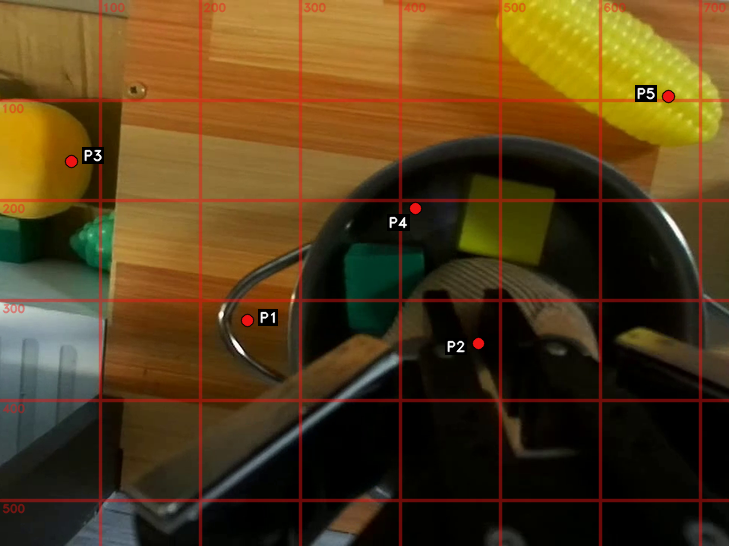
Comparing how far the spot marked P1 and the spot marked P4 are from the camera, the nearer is the spot marked P4.
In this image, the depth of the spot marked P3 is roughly 0.325 metres.
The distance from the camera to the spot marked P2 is 0.149 metres.
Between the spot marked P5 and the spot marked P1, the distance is 0.198 metres.
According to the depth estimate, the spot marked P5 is 0.191 metres from the camera.
